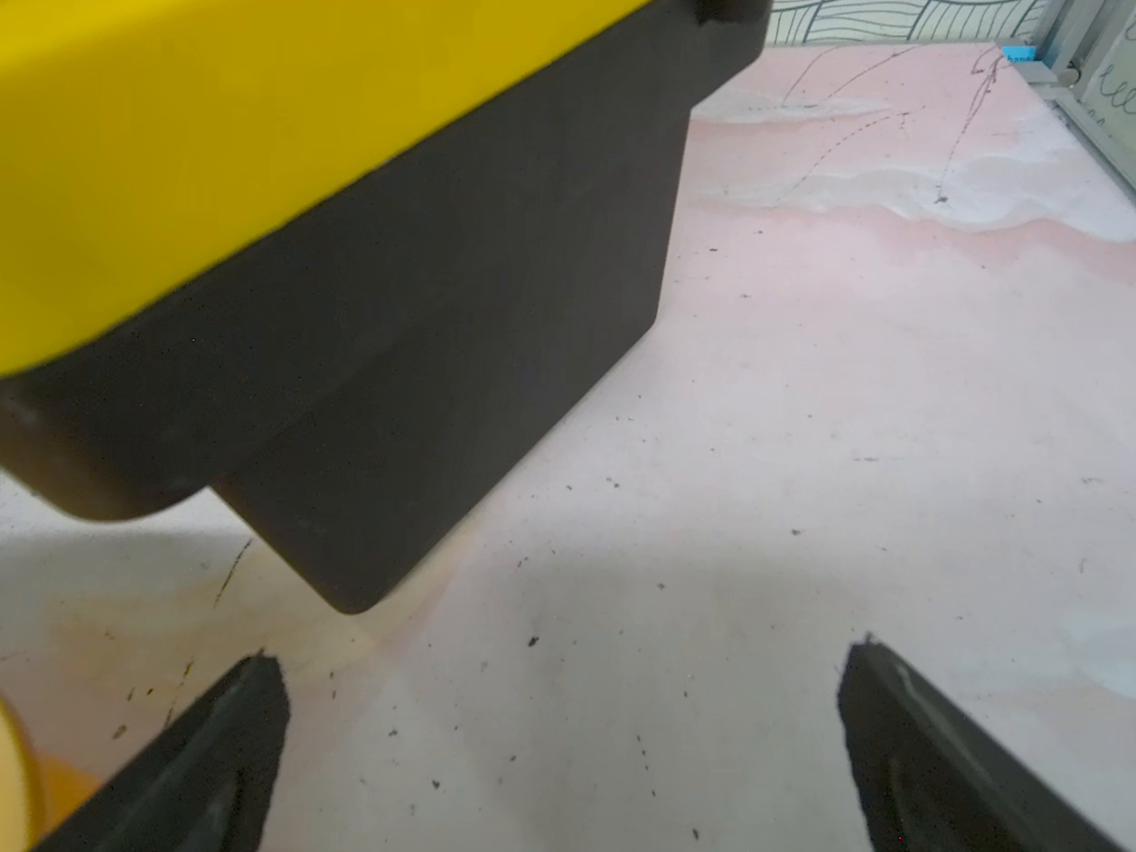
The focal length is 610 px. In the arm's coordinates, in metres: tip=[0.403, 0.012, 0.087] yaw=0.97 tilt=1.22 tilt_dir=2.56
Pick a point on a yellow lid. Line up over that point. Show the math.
Yellow lid: at (394, 69)
Where the gripper would land: (566, 780)
Error right in the image ≈ -0.019 m
Error up in the image ≈ 0.045 m
Image right, in the arm's axes = (cos(yaw), sin(yaw)) = (cos(0.97), sin(0.97)) = (0.565, 0.825)
Image up, in the arm's axes = (-sin(yaw), cos(yaw)) = (-0.825, 0.565)
Move = error right · image right + error up · image up = -0.019 · (0.565, 0.825) + 0.045 · (-0.825, 0.565) = (-0.048, 0.010) m
New position = tip + move = (0.403, 0.012) + (-0.048, 0.010) = (0.355, 0.022) m
Length of the move = √((-0.048)² + 0.010²) = 0.049 m
Lined up to begin with (within 0.02 m)? 0.049 ≥ 0.02, so no
